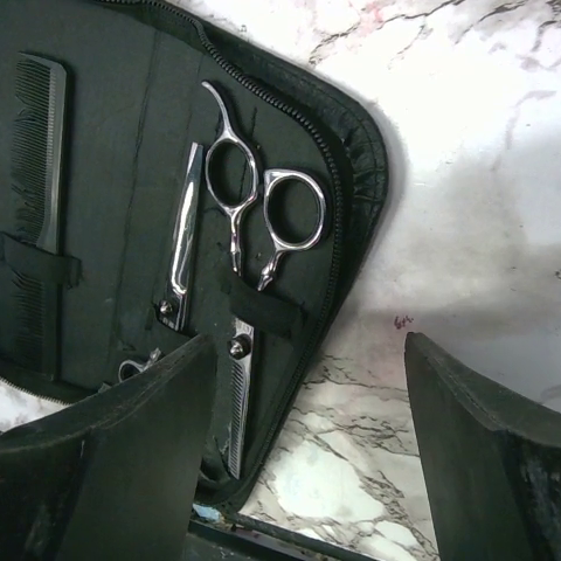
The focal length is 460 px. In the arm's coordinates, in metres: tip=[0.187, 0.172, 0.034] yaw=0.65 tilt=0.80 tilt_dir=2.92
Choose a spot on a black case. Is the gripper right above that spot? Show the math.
Black case: at (136, 57)
Spot straight below the gripper: (343, 323)
Offset right in the picture ~ -0.081 m
Offset up in the picture ~ 0.094 m
Picture right, in the arm's axes = (cos(yaw), sin(yaw)) = (cos(0.65), sin(0.65)) = (0.796, 0.605)
Picture up, in the arm's axes = (-sin(yaw), cos(yaw)) = (-0.605, 0.796)
Move = offset right * picture right + offset up * picture up = -0.081 * (0.796, 0.605) + 0.094 * (-0.605, 0.796) = (-0.121, 0.026) m
Goal = tip + move = (0.187, 0.172) + (-0.121, 0.026) = (0.066, 0.198) m
Length of the move = sqrt((-0.121)**2 + 0.026**2) = 0.124 m
Lined up (within 0.02 m)? 0.124 >= 0.02, so no
